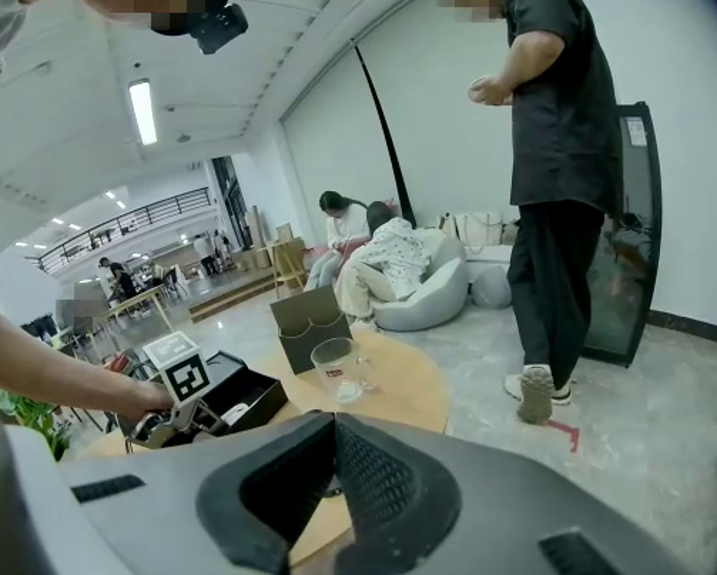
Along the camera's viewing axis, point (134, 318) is 287.0 centimeters out.
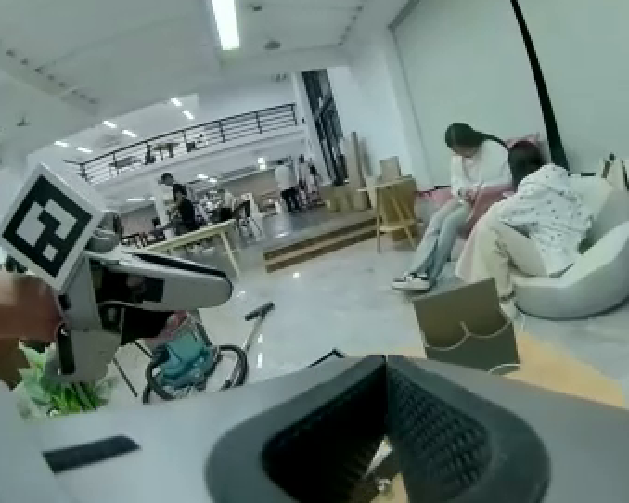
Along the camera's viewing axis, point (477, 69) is 177.2 centimeters out.
